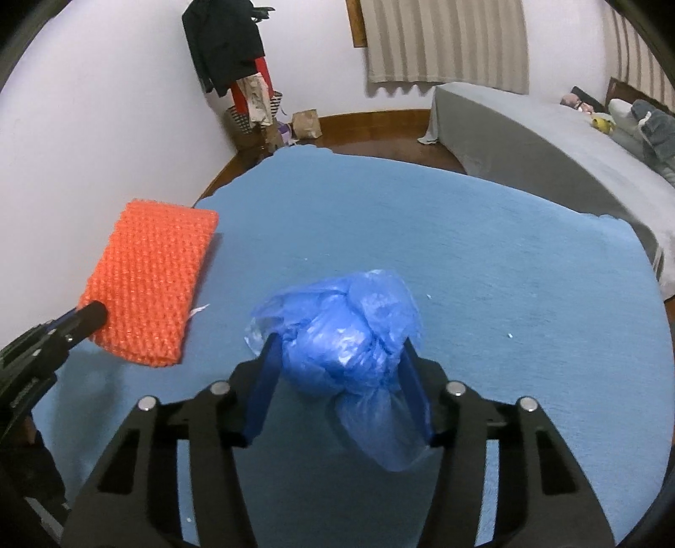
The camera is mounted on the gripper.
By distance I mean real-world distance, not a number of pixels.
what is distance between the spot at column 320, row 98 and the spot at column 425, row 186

215.1 cm.

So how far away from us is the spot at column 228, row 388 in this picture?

7.5 cm.

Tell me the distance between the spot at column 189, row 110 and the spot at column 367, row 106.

148.9 cm.

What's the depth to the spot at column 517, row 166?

77.4 cm.

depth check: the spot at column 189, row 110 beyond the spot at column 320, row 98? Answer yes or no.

No.

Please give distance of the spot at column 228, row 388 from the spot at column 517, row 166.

112.4 cm.

